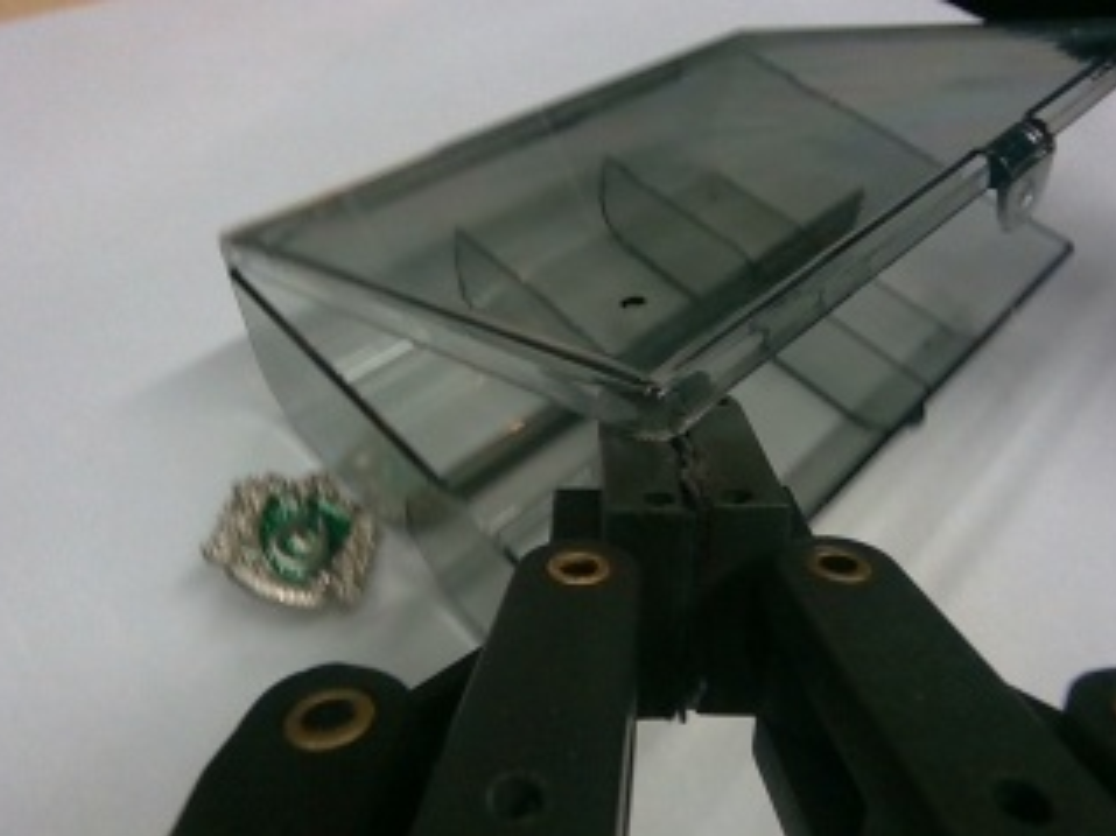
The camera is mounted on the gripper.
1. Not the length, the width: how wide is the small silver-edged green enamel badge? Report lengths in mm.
approximately 33mm
